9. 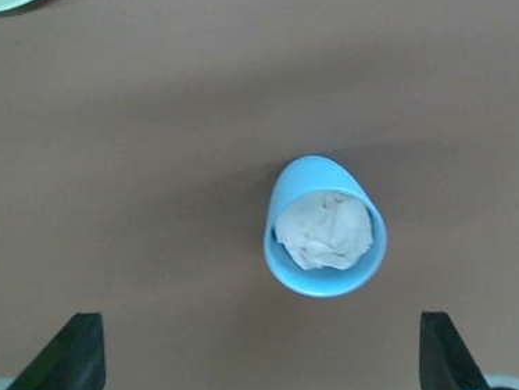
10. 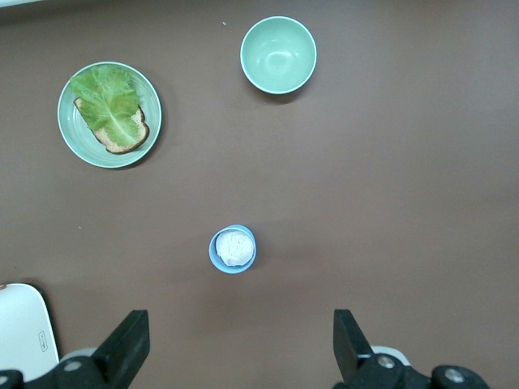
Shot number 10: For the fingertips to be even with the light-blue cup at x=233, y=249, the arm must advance 39 cm.
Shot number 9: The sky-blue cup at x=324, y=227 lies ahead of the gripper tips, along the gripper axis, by 21 cm.
